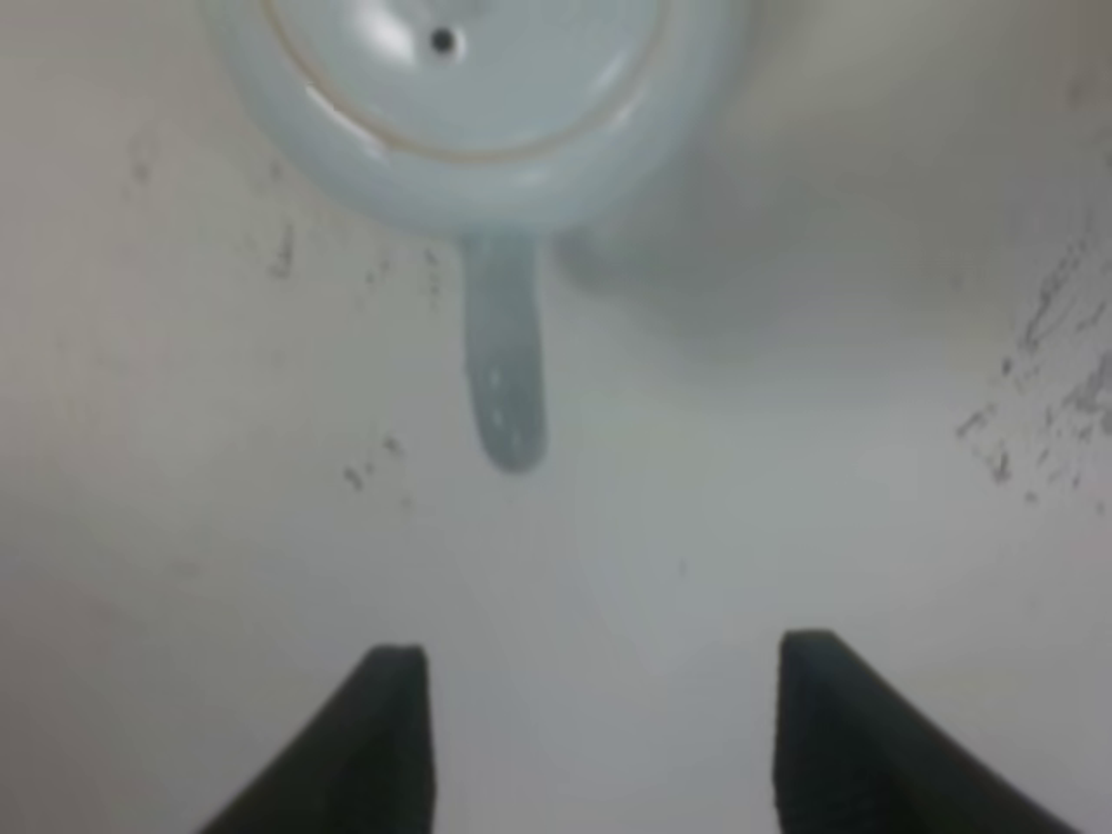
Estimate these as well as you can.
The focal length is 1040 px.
The handle at (499, 261) has a depth from the camera of 19.8 centimetres.
The estimated length of the handle at (499, 261) is 4.7 centimetres.
A grasp on the handle at (499, 261) requires a jaw opening of about 1.5 centimetres.
